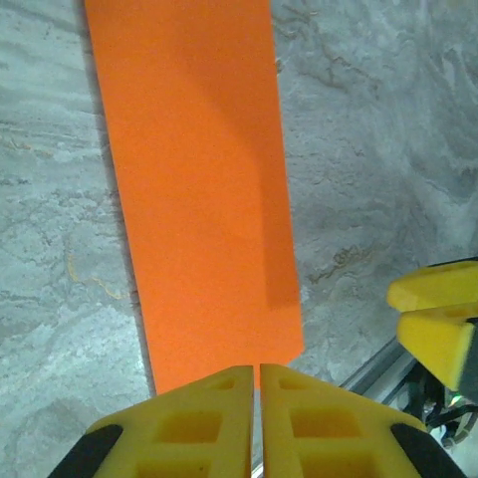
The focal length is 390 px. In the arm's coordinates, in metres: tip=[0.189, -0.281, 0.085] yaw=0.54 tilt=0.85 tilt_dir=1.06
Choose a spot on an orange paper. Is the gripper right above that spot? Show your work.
Orange paper: at (186, 69)
Spot straight below the gripper: (114, 324)
Offset right in the image ~ 0.032 m
Offset up in the image ~ 0.100 m
Image right, in the arm's axes = (cos(yaw), sin(yaw)) = (cos(0.54), sin(0.54)) = (0.858, 0.514)
Image up, in the arm's axes = (-sin(yaw), cos(yaw)) = (-0.514, 0.858)
Move = offset right * image right + offset up * image up = 0.032 * (0.858, 0.514) + 0.100 * (-0.514, 0.858) = (-0.024, 0.102) m
Goal = tip + move = (0.189, -0.281) + (-0.024, 0.102) = (0.165, -0.179) m
Distance to move = sqrt((-0.024)**2 + 0.102**2) = 0.105 m
Lined up (within 0.02 m)? 0.105 >= 0.02, so no
